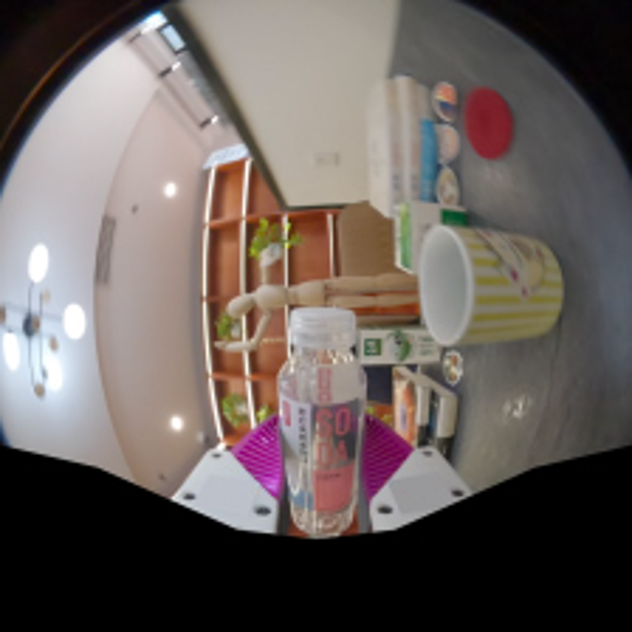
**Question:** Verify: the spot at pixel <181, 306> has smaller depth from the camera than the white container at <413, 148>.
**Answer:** No

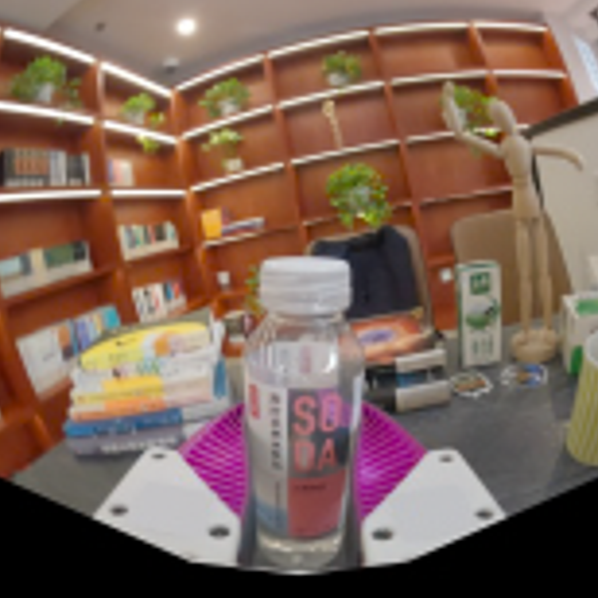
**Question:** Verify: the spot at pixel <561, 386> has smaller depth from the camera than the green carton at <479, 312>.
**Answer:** Yes

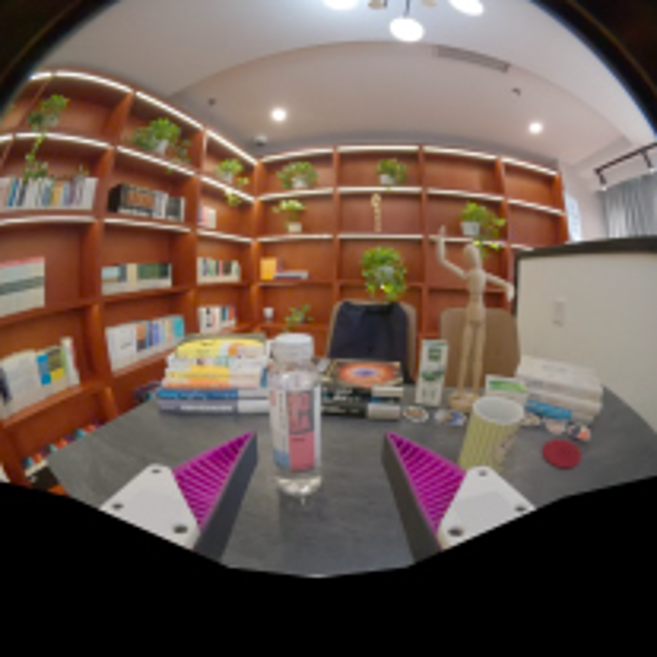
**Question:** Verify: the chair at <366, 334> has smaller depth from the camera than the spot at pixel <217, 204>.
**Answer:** Yes

